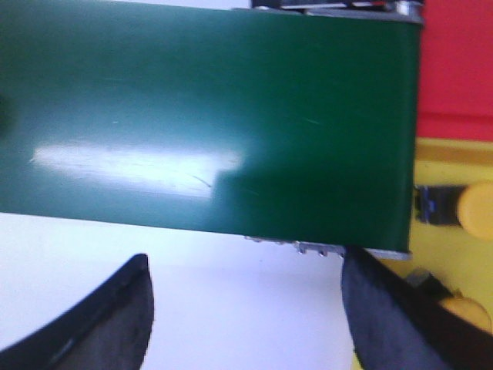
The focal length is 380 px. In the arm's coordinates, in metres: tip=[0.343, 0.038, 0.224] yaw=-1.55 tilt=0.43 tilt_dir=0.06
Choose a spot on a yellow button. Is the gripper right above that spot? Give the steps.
Yellow button: pixel (474, 206)
Going straight down, the gripper lands at: (256, 238)
Offset right in the image ≈ 0.140 m
Offset up in the image ≈ 0.018 m
Image right, in the arm's axes = (cos(yaw), sin(yaw)) = (cos(-1.55), sin(-1.55)) = (0.021, -1.000)
Image up, in the arm's axes = (-sin(yaw), cos(yaw)) = (1.000, 0.021)
Move = offset right · image right + offset up · image up = 0.140 · (0.021, -1.000) + 0.018 · (1.000, 0.021) = (0.021, -0.140) m
Goal = tip + move = (0.343, 0.038) + (0.021, -0.140) = (0.364, -0.102) m
Distance to move = √(0.021² + (-0.140)²) = 0.142 m
Lined up (within 0.02 m)? 0.142 ≥ 0.02, so no
